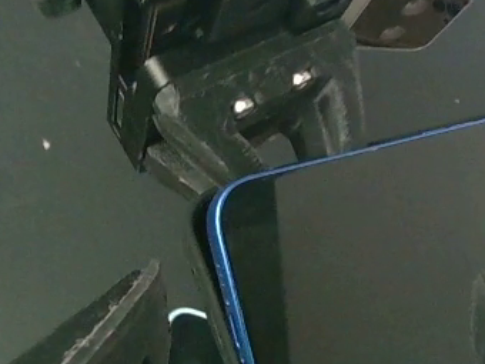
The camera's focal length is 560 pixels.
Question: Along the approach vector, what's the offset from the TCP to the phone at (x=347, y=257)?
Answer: I'd say 4.6 cm.

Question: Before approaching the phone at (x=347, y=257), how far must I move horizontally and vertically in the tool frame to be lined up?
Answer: It's 0.8 cm right and 3.2 cm down.

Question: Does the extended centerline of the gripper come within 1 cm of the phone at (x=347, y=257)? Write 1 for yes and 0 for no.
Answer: 0

